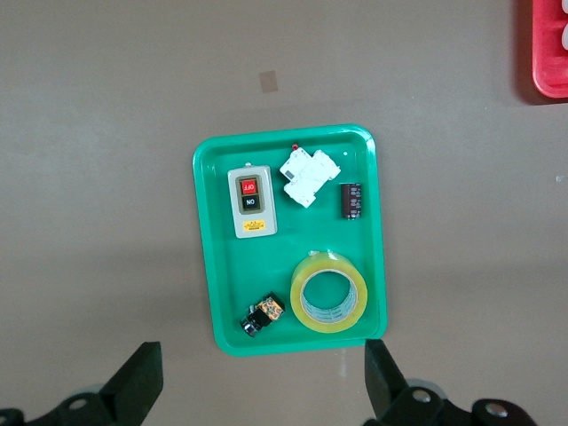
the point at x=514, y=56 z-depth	496 mm
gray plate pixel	not visible
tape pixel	x=330, y=292
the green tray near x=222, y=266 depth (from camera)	524 mm
